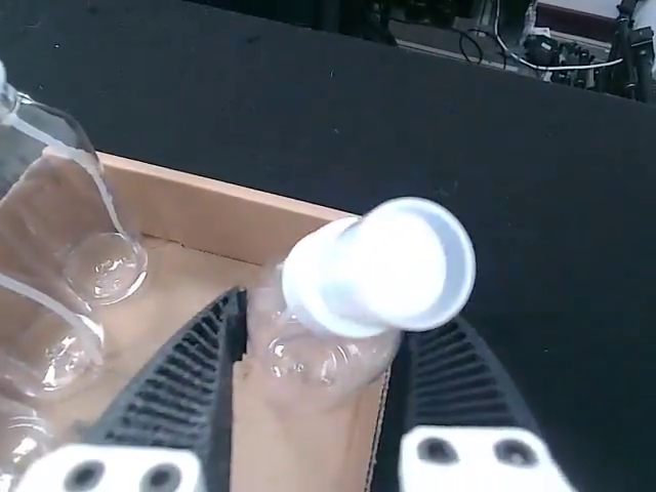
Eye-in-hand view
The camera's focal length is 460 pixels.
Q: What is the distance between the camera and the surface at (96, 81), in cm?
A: 28.3 centimetres.
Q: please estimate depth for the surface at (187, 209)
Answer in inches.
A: 7.7 inches.
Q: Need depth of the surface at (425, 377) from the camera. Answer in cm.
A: 9.8 centimetres.
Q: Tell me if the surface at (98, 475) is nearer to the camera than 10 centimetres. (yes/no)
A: Yes.
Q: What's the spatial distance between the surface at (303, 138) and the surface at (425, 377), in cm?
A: 18.9 centimetres.
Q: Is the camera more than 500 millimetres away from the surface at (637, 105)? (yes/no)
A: No.
